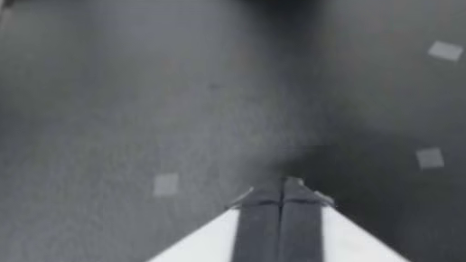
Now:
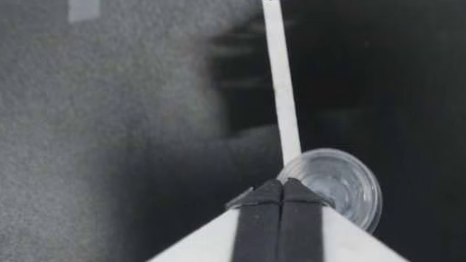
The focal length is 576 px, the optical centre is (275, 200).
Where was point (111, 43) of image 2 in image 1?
[185, 211]
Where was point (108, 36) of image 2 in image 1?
[183, 206]
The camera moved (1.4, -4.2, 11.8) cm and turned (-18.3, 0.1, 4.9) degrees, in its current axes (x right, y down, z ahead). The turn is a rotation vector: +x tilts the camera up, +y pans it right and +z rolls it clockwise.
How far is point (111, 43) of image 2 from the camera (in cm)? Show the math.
Match in image 1: (185, 211)
Lens distortion: small
With the camera's turn undone = (185, 211) rotated by (18.3, -0.1, -4.9) degrees = (173, 30)
Parallax in x = 173 − 111 = 62 px
Pixels from centre = 173 − 275 = -102 px
Depth = (focal length × move right − pixels from centre × move ahead) / parallax = (576 × 1.4 − (-102) × 11.8) / 62 = (806.4 − (-1203.6)) / 62 = 2010 / 62 = 32.4 cm
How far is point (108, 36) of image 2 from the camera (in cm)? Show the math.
Match in image 1: (183, 206)
Lens distortion: small
With the camera's turn undone = (183, 206) rotated by (18.3, -0.1, -4.9) degrees = (170, 25)
Parallax in x = 170 − 108 = 62 px
Pixels from centre = 170 − 275 = -105 px
Depth = (focal length × move right − pixels from centre × move ahead) / parallax = (576 × 1.4 − (-105) × 11.8) / 62 = (806.4 − (-1239)) / 62 = 2045.4 / 62 = 33.0 cm
